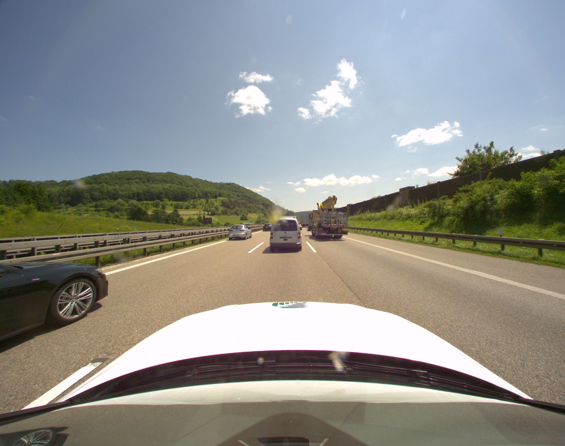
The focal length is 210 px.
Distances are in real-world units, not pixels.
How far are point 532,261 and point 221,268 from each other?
34.9 feet

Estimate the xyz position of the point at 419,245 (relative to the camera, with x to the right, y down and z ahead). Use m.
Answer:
(7.90, 1.42, 12.52)

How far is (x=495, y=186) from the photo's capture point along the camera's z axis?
13616 mm

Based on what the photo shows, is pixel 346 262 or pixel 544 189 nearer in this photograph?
pixel 346 262

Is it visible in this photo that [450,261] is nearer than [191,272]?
No

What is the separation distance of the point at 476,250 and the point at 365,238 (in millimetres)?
8991

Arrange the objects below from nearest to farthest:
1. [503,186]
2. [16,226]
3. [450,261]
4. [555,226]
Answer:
[450,261], [555,226], [503,186], [16,226]

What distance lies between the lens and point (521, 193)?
1233 cm

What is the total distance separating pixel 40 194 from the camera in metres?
53.7

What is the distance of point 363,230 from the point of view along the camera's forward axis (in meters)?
26.6

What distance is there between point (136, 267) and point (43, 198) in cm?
7335

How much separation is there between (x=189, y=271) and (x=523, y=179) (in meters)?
18.4

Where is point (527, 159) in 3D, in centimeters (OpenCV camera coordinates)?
(1681, -427, 1472)

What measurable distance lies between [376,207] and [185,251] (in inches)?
1405

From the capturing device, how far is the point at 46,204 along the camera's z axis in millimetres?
53817

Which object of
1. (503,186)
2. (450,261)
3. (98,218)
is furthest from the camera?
(98,218)

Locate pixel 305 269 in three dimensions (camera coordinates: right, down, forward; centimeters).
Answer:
(61, 153, 688)

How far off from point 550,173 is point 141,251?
2186cm

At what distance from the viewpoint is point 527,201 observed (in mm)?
12182

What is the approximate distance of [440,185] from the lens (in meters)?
23.0

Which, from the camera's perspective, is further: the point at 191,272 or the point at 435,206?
the point at 435,206

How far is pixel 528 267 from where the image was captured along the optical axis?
257 inches

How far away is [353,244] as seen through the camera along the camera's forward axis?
13.9 m
